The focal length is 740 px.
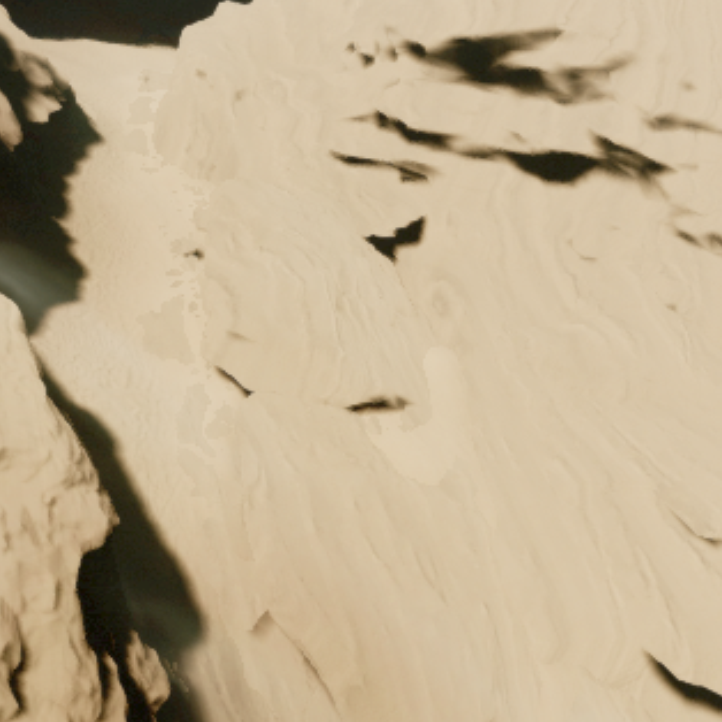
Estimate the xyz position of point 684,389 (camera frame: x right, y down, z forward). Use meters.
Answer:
(13.55, 0.99, 33.10)

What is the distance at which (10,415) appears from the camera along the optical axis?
1857 cm

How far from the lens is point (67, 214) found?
3502 centimetres

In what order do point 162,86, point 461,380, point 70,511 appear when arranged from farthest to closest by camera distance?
point 162,86
point 461,380
point 70,511

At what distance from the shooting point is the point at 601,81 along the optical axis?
32656 mm

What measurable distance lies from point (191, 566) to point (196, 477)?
3.33 meters

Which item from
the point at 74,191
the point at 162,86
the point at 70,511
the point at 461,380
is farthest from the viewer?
the point at 162,86

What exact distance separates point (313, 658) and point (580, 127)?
81.8ft

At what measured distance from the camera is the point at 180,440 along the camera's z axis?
2911cm

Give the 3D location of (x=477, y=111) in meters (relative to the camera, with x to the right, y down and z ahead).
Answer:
(5.47, -12.10, 34.82)

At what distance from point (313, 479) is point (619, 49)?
880 inches

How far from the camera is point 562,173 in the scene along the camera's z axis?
3565 cm

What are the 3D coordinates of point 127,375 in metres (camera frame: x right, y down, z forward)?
(-9.74, 0.52, 29.90)

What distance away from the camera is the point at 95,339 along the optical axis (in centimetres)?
3032

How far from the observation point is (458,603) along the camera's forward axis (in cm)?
2689

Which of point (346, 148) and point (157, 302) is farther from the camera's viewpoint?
point (346, 148)

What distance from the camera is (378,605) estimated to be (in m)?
26.1

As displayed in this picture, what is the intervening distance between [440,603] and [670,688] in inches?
377

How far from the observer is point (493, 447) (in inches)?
1224

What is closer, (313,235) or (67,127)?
(313,235)

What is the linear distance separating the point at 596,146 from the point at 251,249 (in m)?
16.5

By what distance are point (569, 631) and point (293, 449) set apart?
11626 mm

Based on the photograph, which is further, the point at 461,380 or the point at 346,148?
the point at 346,148
